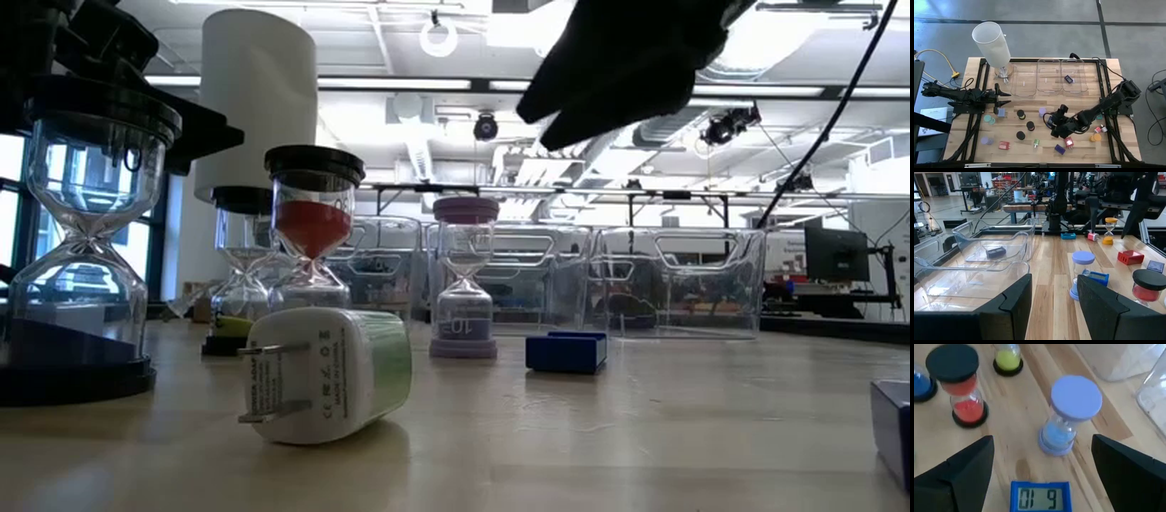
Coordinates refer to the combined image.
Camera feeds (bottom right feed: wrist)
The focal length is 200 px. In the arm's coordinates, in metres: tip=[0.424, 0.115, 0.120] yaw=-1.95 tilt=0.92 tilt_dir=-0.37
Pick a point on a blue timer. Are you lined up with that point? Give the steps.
Blue timer: pixel (1041, 497)
Spot straight below the gripper: (1038, 484)
Gap right in the picture ≈ 0.003 m
Gap up in the picture ≈ -0.013 m
Picture right, in the arm's axes = (cos(yaw), sin(yaw)) = (cos(-1.95), sin(-1.95)) = (-0.370, -0.929)
Picture up, in the arm's axes = (-sin(yaw), cos(yaw)) = (0.929, -0.370)
Move = gap right * picture right + gap up * picture up = 0.003 * (-0.370, -0.929) + (-0.013) * (0.929, -0.370) = (-0.013, 0.002) m
New position = tip + move = (0.424, 0.115) + (-0.013, 0.002) = (0.411, 0.117) m
Distance to move = sqrt((-0.013)^2 + 0.002^2) = 0.013 m
Lined up (within 0.02 m)? 0.013 < 0.02, so yes
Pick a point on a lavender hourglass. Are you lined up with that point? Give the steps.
Lavender hourglass: pixel (1068, 414)
Spot straight below the gripper: (1038, 484)
Gap right in the picture ≈ 0.022 m
Gap up in the picture ≈ 0.038 m
Picture right, in the arm's axes = (cos(yaw), sin(yaw)) = (cos(-1.95), sin(-1.95)) = (-0.370, -0.929)
Picture up, in the arm's axes = (-sin(yaw), cos(yaw)) = (0.929, -0.370)
Move = gap right * picture right + gap up * picture up = 0.022 * (-0.370, -0.929) + 0.038 * (0.929, -0.370) = (0.027, -0.034) m
New position = tip + move = (0.424, 0.115) + (0.027, -0.034) = (0.451, 0.081) m
Distance to move = sqrt(0.027^2 + (-0.034)^2) = 0.043 m
Lined up (within 0.02 m)? 0.043 >= 0.02, so no
